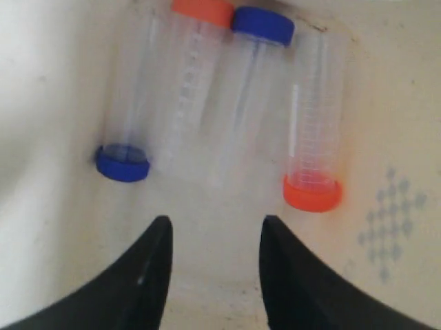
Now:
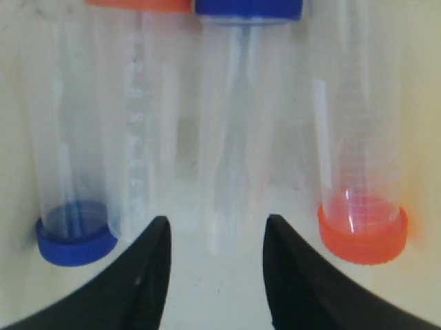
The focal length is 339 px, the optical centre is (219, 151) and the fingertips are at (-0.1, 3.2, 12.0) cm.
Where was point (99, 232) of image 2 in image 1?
[140, 161]
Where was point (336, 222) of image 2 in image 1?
[293, 180]
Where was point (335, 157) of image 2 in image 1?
[299, 138]
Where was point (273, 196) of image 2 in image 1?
[256, 163]
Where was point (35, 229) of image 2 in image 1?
[96, 153]
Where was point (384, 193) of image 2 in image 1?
[325, 166]
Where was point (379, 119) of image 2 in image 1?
[328, 119]
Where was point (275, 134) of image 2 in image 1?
[264, 119]
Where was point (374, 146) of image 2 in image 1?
[323, 135]
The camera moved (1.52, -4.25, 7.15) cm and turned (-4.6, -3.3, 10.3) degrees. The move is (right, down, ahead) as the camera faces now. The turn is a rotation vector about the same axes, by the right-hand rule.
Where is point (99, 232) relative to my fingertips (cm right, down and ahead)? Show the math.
Match in image 1: (140, 161)
Lens distortion: small
With the camera's turn undone = (140, 161) rotated by (4.6, 3.3, -10.3) degrees = (161, 146)
Disparity in y = 146 − 232 = -86 px
Pixels from centre = 146 − 151 = -5 px
Depth = (focal length × move down − pixels from centre × move ahead) / disparity = (339 × (-4.25) − (-5) × 7.15) / (-86) = (-1440.75 − (-35.75)) / (-86) = -1405 / (-86) = 16.3 cm
Right of the camera = (x − centre x) × depth / focal length = (99 − 219) × 16.3 / 339 = -5.8 cm
Down from the camera = (y − centre y) × depth / focal length = (232 − 151) × 16.3 / 339 = 3.9 cm
Offset = (right, down, depth) − fingertips = (-5.8, 3.9, 16.3) − (-0.1, 3.2, 12.0) = (-5.7, 0.7, 4.3) cm
Would the fingertips close on that exact spot? no
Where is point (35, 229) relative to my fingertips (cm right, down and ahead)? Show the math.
Match in image 1: (96, 153)
Lens distortion: small
With the camera's turn undone = (96, 153) rotated by (4.6, 3.3, -10.3) degrees = (117, 146)
Disparity in y = 146 − 229 = -83 px
Pixels from centre = 146 − 151 = -5 px
Depth = (focal length × move down − pixels from centre × move ahead) / disparity = (339 × (-4.25) − (-5) × 7.15) / (-83) = (-1440.75 − (-35.75)) / (-83) = -1405 / (-83) = 16.9 cm
Right of the camera = (x − centre x) × depth / focal length = (35 − 219) × 16.9 / 339 = -9.2 cm
Down from the camera = (y − centre y) × depth / focal length = (229 − 151) × 16.9 / 339 = 3.9 cm
Offset = (right, down, depth) − fingertips = (-9.2, 3.9, 16.9) − (-0.1, 3.2, 12.0) = (-9.1, 0.7, 4.9) cm
Would the fingertips close on that exact spot? no
